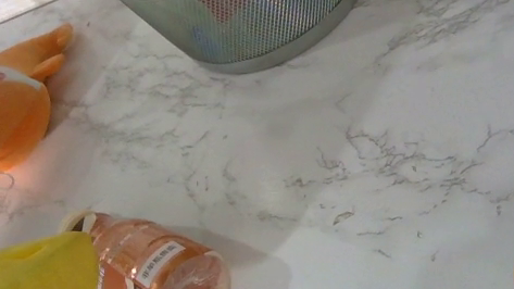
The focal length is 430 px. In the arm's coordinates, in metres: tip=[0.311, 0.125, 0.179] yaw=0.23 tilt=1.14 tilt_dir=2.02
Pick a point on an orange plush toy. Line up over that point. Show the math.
Orange plush toy: pixel (3, 100)
Where the gripper would land: below the picture
Gap right in the picture ≈ -0.360 m
Gap up in the picture ≈ 0.213 m
Picture right, in the arm's axes = (cos(yaw), sin(yaw)) = (cos(0.23), sin(0.23)) = (0.974, 0.228)
Picture up, in the arm's axes = (-sin(yaw), cos(yaw)) = (-0.228, 0.974)
Move = gap right × picture right + gap up × picture up = -0.360 × (0.974, 0.228) + 0.213 × (-0.228, 0.974) = (-0.399, 0.125) m
New position = tip + move = (0.311, 0.125) + (-0.399, 0.125) = (-0.088, 0.250) m
Distance to move = √((-0.399)² + 0.125²) = 0.418 m
Lined up before the move (within 0.02 m)? 0.418 ≥ 0.02, so no
